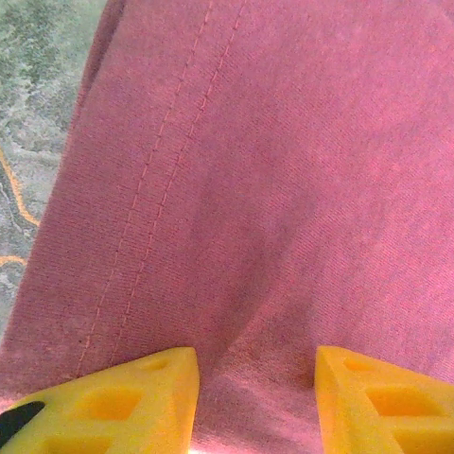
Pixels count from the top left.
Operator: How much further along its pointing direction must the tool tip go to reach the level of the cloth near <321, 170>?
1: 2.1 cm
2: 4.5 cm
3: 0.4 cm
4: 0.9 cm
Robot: 1
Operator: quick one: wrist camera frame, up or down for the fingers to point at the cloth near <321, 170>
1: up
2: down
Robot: 1
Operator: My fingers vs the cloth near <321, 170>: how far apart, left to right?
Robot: Right by 1.6 cm.
